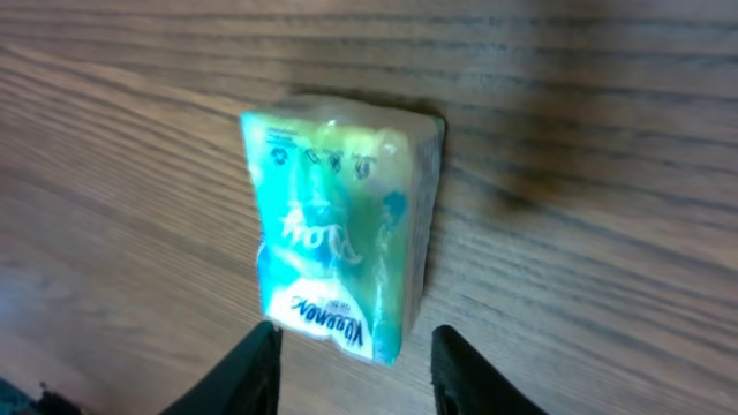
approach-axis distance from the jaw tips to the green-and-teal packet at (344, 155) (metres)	0.008
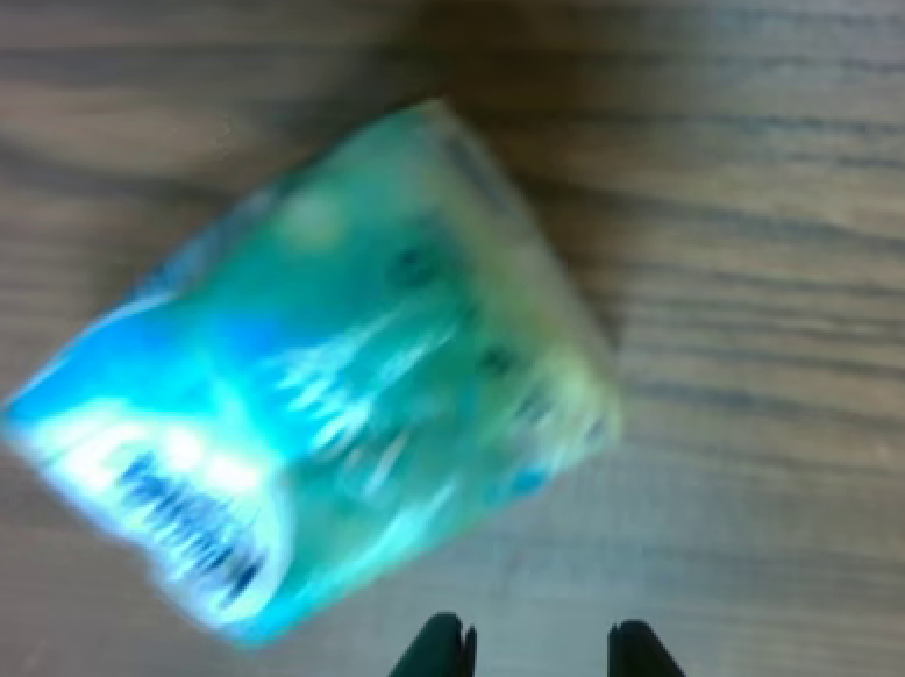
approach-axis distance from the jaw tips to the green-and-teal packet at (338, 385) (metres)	0.006
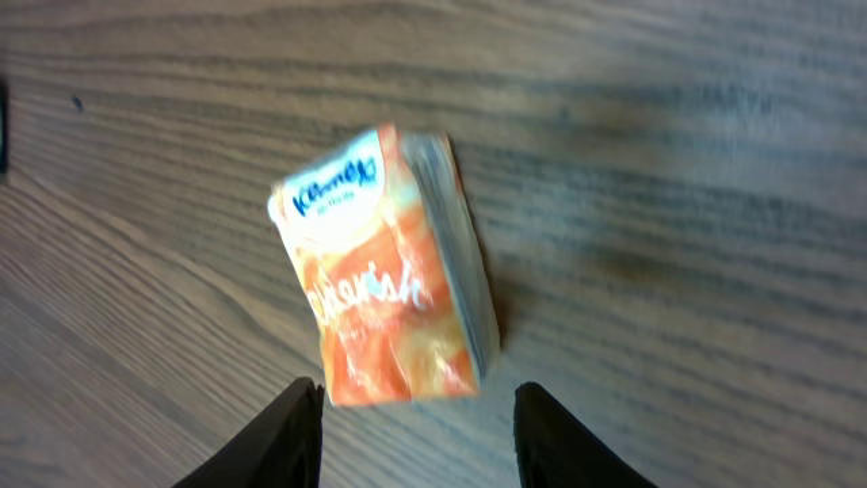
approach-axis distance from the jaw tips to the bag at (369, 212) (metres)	0.037
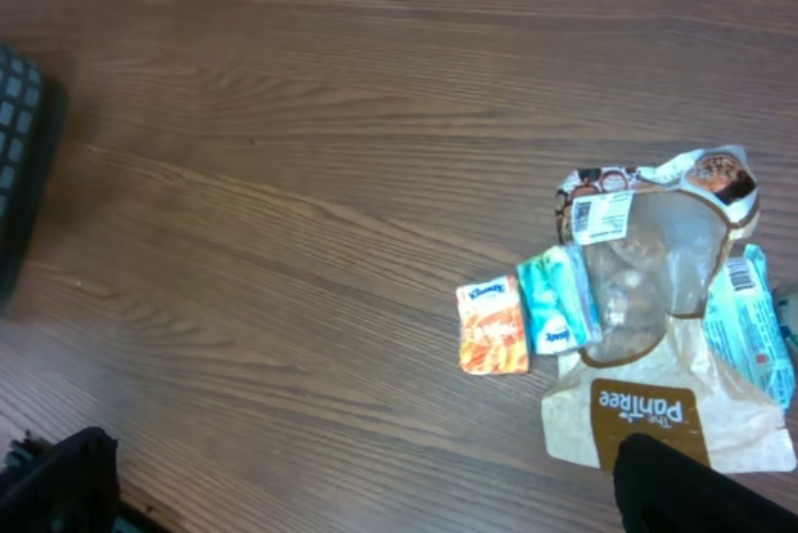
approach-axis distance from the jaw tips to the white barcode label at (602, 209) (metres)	0.279
